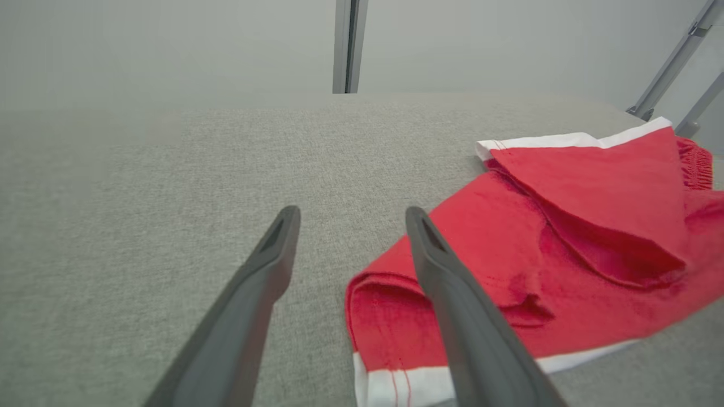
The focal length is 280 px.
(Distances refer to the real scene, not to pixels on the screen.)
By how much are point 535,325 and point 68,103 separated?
0.819 m

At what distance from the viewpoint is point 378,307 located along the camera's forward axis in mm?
137

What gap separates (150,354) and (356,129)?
217 millimetres

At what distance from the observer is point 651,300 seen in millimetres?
151

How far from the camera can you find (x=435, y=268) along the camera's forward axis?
7.8 centimetres

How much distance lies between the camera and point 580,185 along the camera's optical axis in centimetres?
20.2

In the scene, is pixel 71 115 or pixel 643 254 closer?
pixel 643 254

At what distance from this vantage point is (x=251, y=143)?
235mm

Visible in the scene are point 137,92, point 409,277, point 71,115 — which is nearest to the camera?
point 409,277

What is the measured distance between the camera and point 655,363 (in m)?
0.134

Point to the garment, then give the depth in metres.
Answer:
[565,225], 0.177 metres

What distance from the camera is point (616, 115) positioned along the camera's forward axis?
0.381 m

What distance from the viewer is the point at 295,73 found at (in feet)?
1.992

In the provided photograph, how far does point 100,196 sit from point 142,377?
0.420ft

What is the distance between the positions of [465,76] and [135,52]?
73.0 cm

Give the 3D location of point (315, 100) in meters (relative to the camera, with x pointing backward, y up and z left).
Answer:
(-0.307, 0.104, 0.050)

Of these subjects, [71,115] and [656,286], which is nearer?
[656,286]

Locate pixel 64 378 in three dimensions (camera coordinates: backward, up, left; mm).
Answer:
(-102, -74, 119)
